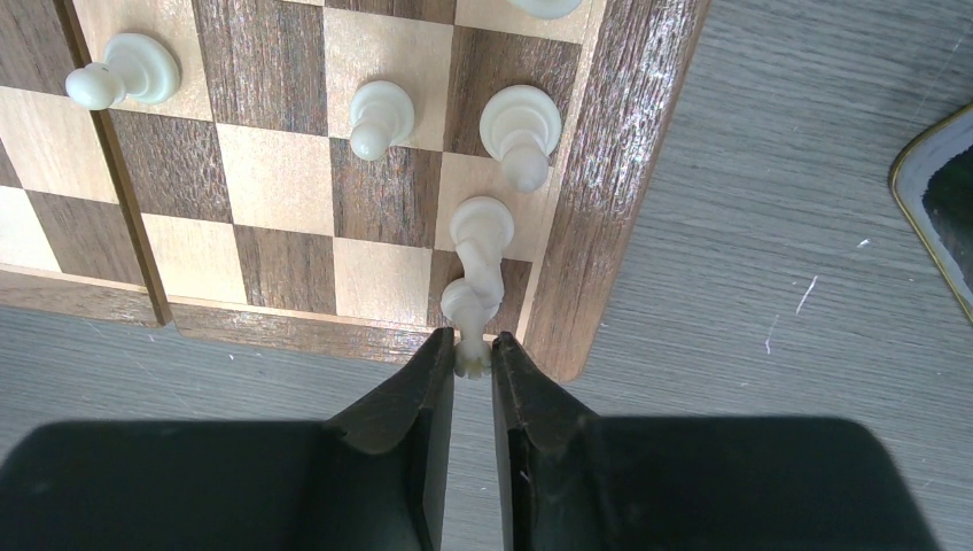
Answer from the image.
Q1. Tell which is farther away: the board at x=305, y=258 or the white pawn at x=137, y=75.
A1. the board

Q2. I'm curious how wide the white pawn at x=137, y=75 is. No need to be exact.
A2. 1in

